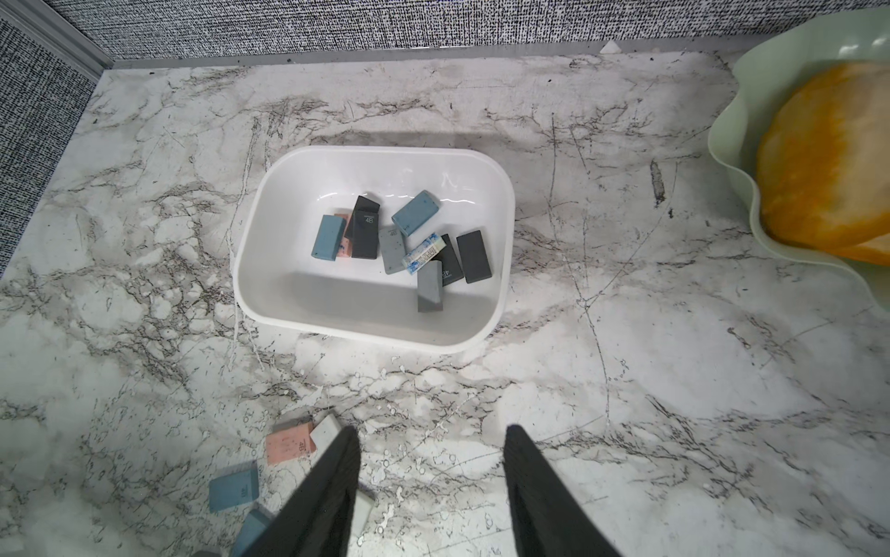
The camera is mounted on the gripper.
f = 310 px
In the image, the sideways direction away from the blue eraser at pixel (x=422, y=207) for the gripper is right.
The gripper backs away from the black rectangular eraser at pixel (x=471, y=244) by moving to the left.
